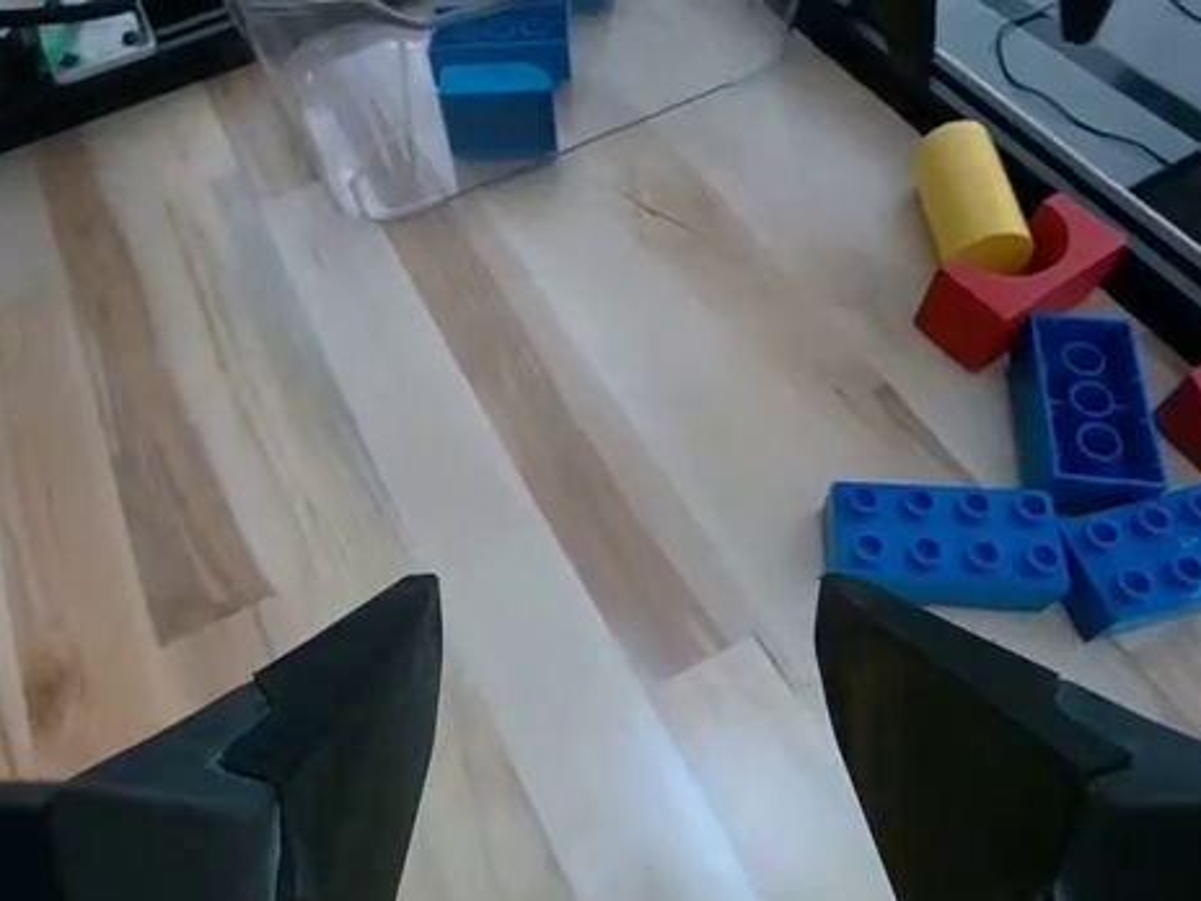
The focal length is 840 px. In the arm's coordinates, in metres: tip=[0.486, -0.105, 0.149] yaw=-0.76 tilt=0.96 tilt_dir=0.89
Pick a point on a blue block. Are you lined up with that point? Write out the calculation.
Blue block: pixel (953, 545)
Going straight down, the gripper lands at: (642, 831)
Offset right in the picture ≈ 0.095 m
Offset up in the picture ≈ 0.073 m
Picture right, in the arm's axes = (cos(yaw), sin(yaw)) = (cos(-0.76), sin(-0.76)) = (0.725, -0.689)
Picture up, in the arm's axes = (-sin(yaw), cos(yaw)) = (0.689, 0.725)
Move = offset right × picture right + offset up × picture up = 0.095 × (0.725, -0.689) + 0.073 × (0.689, 0.725) = (0.119, -0.013) m
Target = tip + move = (0.486, -0.105) + (0.119, -0.013) = (0.605, -0.118) m
Length of the move = √(0.119² + (-0.013)²) = 0.120 m
Lined up (within 0.02 m)? 0.120 ≥ 0.02, so no
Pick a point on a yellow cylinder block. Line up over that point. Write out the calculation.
Yellow cylinder block: pixel (969, 205)
Going straight down, the gripper lands at: (642, 831)
Offset right in the picture ≈ 0.130 m
Offset up in the picture ≈ 0.203 m
Picture right, in the arm's axes = (cos(yaw), sin(yaw)) = (cos(-0.76), sin(-0.76)) = (0.725, -0.689)
Picture up, in the arm's axes = (-sin(yaw), cos(yaw)) = (0.689, 0.725)
Move = offset right × picture right + offset up × picture up = 0.130 × (0.725, -0.689) + 0.203 × (0.689, 0.725) = (0.234, 0.058) m
Target = tip + move = (0.486, -0.105) + (0.234, 0.058) = (0.720, -0.047) m
Length of the move = √(0.234² + 0.058²) = 0.241 m
Lined up before the move (within 0.02 m)? 0.241 ≥ 0.02, so no
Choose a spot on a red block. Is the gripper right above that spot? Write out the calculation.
Red block: pixel (982, 301)
Going straight down, the gripper lands at: (642, 831)
Offset right in the picture ≈ 0.122 m
Offset up in the picture ≈ 0.155 m
Picture right, in the arm's axes = (cos(yaw), sin(yaw)) = (cos(-0.76), sin(-0.76)) = (0.725, -0.689)
Picture up, in the arm's axes = (-sin(yaw), cos(yaw)) = (0.689, 0.725)
Move = offset right × picture right + offset up × picture up = 0.122 × (0.725, -0.689) + 0.155 × (0.689, 0.725) = (0.195, 0.028) m
Target = tip + move = (0.486, -0.105) + (0.195, 0.028) = (0.681, -0.077) m
Length of the move = √(0.195² + 0.028²) = 0.197 m
Lined up (within 0.02 m)? 0.197 ≥ 0.02, so no
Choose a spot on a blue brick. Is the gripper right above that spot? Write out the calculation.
Blue brick: pixel (1184, 552)
Going straight down, the gripper lands at: (642, 831)
Offset right in the picture ≈ 0.157 m
Offset up in the picture ≈ 0.067 m
Picture right, in the arm's axes = (cos(yaw), sin(yaw)) = (cos(-0.76), sin(-0.76)) = (0.725, -0.689)
Picture up, in the arm's axes = (-sin(yaw), cos(yaw)) = (0.689, 0.725)
Move = offset right × picture right + offset up × picture up = 0.157 × (0.725, -0.689) + 0.067 × (0.689, 0.725) = (0.160, -0.060) m
Target = tip + move = (0.486, -0.105) + (0.160, -0.060) = (0.646, -0.165) m
Length of the move = √(0.160² + (-0.060)²) = 0.171 m
Lined up (within 0.02 m)? 0.171 ≥ 0.02, so no
